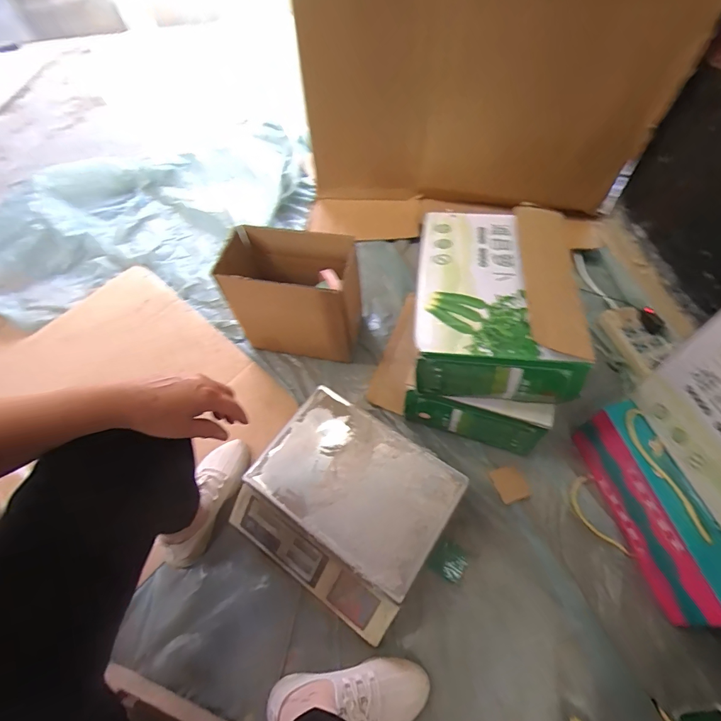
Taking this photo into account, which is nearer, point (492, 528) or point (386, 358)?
point (492, 528)

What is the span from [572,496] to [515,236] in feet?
1.644

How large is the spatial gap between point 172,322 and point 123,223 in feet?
1.532

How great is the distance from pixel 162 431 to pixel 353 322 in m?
0.566

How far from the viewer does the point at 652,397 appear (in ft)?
2.201

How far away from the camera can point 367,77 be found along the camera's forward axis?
99.8 cm

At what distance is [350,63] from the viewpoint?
94.6 centimetres

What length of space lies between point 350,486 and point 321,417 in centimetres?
14.1

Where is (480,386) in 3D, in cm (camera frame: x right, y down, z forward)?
(19.8, 4.3, 65.0)

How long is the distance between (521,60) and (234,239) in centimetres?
94.6

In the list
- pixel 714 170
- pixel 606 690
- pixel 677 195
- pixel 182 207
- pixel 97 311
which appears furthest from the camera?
pixel 182 207

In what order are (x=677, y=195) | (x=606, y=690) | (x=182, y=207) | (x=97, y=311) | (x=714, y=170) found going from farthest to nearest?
1. (x=182, y=207)
2. (x=97, y=311)
3. (x=677, y=195)
4. (x=714, y=170)
5. (x=606, y=690)

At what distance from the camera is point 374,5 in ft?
2.916

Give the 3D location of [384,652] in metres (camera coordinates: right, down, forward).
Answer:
(0.039, 0.471, 0.636)

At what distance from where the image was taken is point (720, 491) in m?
0.589

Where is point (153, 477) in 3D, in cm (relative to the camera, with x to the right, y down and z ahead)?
(-33.8, 19.1, 64.3)

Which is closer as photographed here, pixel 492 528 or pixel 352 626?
pixel 352 626

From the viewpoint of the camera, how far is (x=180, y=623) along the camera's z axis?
68.6 cm

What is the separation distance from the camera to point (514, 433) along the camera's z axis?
73.4 cm

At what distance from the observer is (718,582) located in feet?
1.864

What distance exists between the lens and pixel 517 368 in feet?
1.972

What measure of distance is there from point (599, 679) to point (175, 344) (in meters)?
1.065

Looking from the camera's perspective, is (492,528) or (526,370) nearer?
(526,370)
